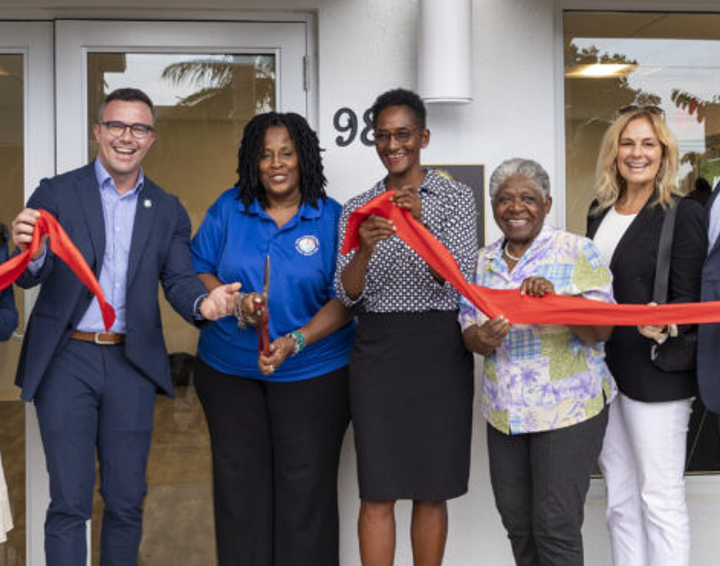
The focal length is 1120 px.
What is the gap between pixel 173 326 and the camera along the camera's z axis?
15.3 ft

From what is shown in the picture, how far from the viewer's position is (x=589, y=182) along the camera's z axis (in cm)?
488

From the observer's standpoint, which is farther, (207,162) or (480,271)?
(207,162)

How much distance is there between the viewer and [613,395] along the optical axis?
3.99 metres

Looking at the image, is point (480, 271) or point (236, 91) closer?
point (480, 271)

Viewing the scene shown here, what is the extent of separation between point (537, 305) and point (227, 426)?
1.40 meters

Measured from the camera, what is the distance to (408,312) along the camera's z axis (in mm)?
3780

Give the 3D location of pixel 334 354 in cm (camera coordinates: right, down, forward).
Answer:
(-9, 26, 420)

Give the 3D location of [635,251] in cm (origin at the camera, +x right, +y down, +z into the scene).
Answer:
(94, -11, 380)

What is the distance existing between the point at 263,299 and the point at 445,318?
635 mm

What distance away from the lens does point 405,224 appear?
363cm

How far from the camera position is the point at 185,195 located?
4.70m

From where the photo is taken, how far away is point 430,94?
448 cm

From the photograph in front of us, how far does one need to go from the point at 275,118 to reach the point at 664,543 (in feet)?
6.70

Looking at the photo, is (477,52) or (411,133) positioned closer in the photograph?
(411,133)

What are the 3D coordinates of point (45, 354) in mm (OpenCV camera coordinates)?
(-1093, 242, 4046)

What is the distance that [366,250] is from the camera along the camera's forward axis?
371 centimetres

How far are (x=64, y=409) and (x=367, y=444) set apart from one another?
42.5 inches

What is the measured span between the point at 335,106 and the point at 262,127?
0.63 m

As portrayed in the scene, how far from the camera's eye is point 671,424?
3861mm

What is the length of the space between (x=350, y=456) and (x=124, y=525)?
3.13 ft
